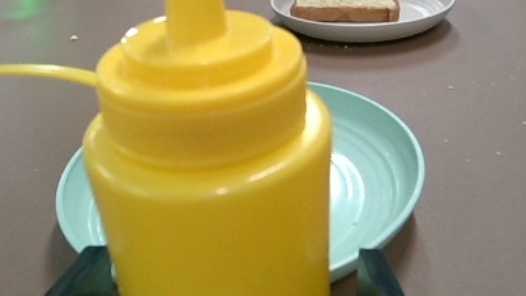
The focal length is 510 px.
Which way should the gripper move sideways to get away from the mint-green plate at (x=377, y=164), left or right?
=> left
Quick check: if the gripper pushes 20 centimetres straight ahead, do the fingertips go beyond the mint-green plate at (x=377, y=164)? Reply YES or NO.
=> YES
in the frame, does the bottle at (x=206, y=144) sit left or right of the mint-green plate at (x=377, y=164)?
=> left
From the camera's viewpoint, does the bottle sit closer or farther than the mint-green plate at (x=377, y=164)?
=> closer
